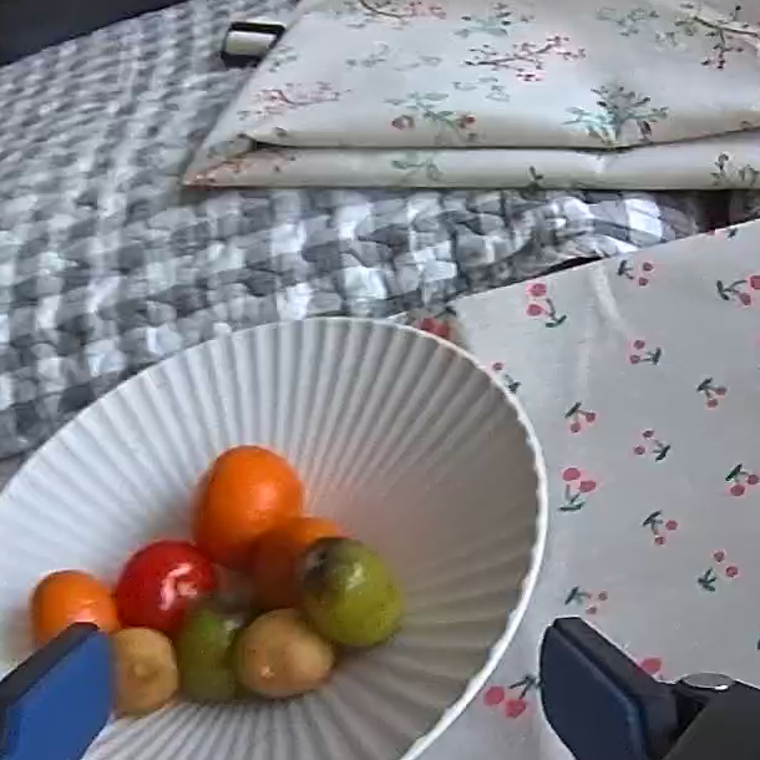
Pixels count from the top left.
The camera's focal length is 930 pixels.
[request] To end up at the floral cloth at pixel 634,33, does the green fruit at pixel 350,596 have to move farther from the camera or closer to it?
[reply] Farther.
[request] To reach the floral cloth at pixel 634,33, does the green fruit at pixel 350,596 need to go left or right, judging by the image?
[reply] Right.
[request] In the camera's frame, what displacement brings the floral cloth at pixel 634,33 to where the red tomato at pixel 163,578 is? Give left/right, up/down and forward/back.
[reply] Left 20.6 cm, then down 24.3 cm, then back 11.7 cm.
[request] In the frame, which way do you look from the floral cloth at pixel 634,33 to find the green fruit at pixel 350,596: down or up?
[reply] Down.
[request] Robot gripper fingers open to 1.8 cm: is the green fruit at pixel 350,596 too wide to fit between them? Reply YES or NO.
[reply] YES.
